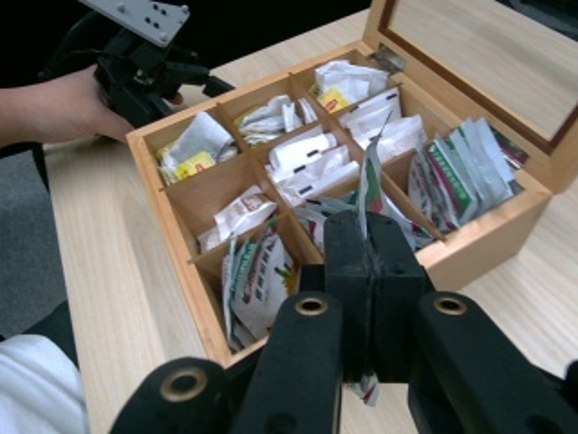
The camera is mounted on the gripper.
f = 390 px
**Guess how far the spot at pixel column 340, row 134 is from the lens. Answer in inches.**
The estimated depth of the spot at pixel column 340, row 134 from the camera is 11.9 inches.

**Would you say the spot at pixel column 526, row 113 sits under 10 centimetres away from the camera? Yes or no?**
no

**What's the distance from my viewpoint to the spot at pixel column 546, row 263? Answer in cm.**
Measured from the camera, the spot at pixel column 546, row 263 is 28.4 centimetres away.

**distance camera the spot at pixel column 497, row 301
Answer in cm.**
The depth of the spot at pixel column 497, row 301 is 27.4 centimetres.

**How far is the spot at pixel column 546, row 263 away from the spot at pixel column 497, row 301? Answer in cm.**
In the real scene, the spot at pixel column 546, row 263 and the spot at pixel column 497, row 301 are separated by 5.3 centimetres, point to point.

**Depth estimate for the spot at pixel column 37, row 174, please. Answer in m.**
In camera coordinates, the spot at pixel column 37, row 174 has a depth of 1.407 metres.

